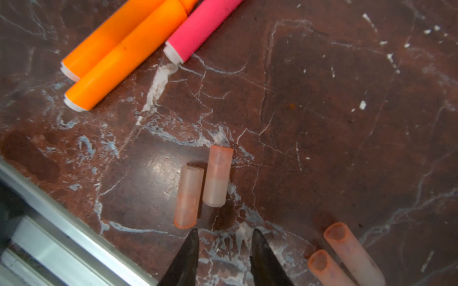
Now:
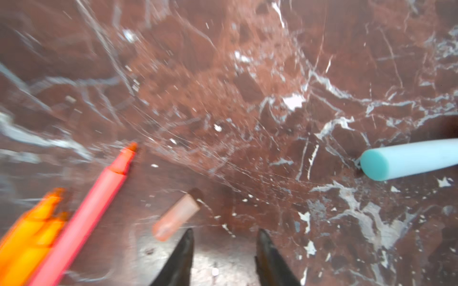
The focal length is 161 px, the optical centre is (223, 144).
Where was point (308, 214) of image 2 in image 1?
out of view
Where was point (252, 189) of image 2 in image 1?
[444, 20]
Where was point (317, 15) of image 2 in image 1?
out of view
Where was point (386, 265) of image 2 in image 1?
out of view
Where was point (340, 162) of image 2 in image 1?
out of view
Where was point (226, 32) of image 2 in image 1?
out of view
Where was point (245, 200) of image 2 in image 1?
[428, 31]
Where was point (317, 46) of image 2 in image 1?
out of view
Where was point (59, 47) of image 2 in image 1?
out of view
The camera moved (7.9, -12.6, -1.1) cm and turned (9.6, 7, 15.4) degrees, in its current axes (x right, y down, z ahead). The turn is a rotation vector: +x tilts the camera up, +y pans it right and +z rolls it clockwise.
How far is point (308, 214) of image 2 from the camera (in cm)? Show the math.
In image 1: out of view, so can't triangulate
Estimated depth: about 14.3 cm
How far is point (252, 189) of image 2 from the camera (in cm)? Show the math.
In image 1: (444, 20)
Lens distortion: small, but non-square pixels can throw off triangulation
Estimated depth: about 14.4 cm
